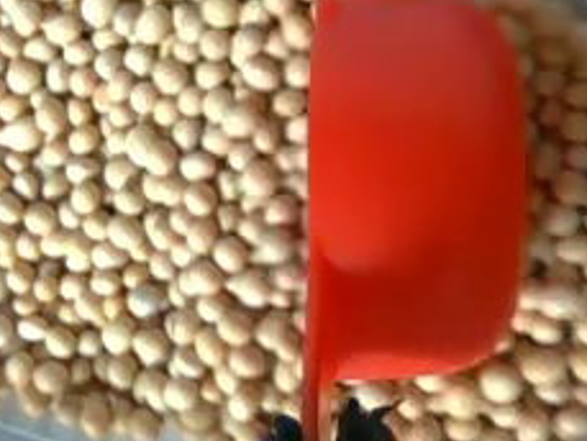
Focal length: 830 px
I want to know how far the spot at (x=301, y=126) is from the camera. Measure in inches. I'd estimate 6.2 in.
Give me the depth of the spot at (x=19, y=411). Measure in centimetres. I'd estimate 17.2 cm.
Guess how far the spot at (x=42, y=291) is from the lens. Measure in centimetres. The depth is 17.6 cm.
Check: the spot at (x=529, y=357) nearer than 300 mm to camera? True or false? true
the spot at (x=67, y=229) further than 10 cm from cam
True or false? true
